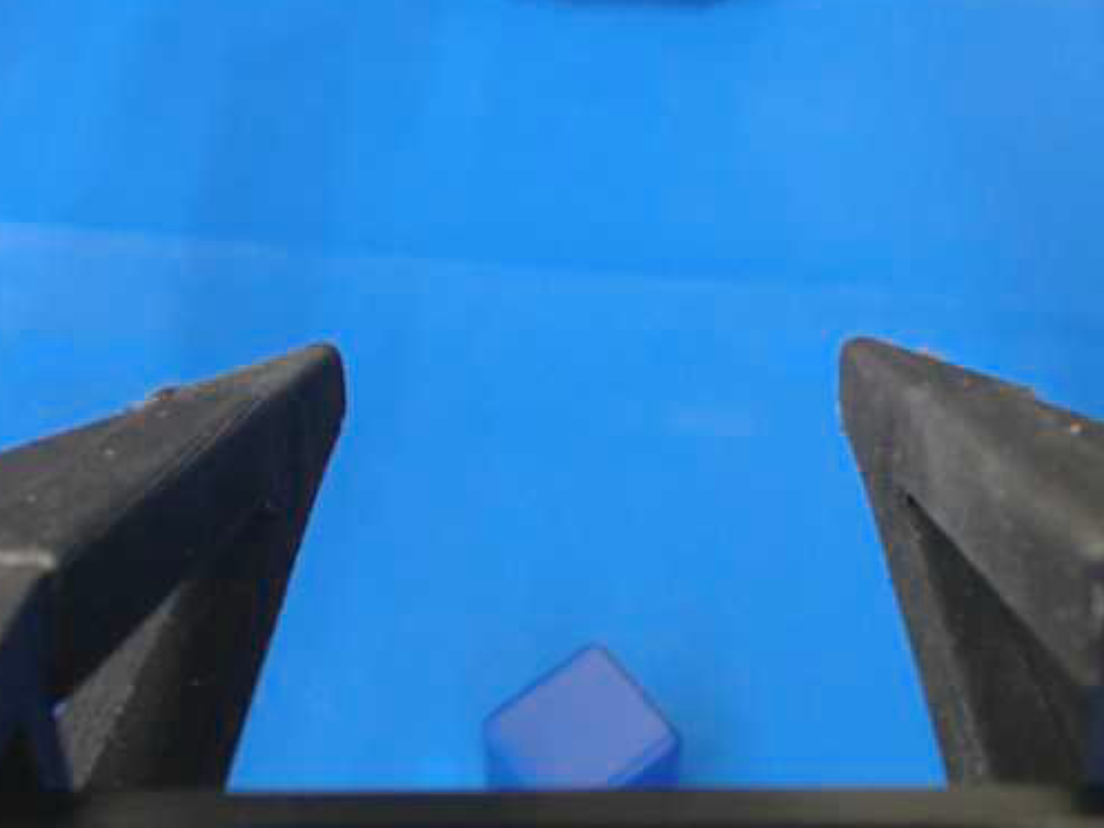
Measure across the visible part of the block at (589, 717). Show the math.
True span ≈ 4.4 cm
Edge pixels: (488, 717), (664, 717)
Span in the image = 664 − 488 = 176 px
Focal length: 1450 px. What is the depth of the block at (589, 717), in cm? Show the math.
Distance from the camera = focal length × true span / span in the image = 1450 × 4.4 / 176 = 36.3 cm
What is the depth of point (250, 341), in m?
0.50
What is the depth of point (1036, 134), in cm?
59.3
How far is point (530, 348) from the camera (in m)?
0.51
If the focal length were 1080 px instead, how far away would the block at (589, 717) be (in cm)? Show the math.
Distance from the camera = focal length × true span / span in the image = 1080 × 4.4 / 176 = 27.0 cm
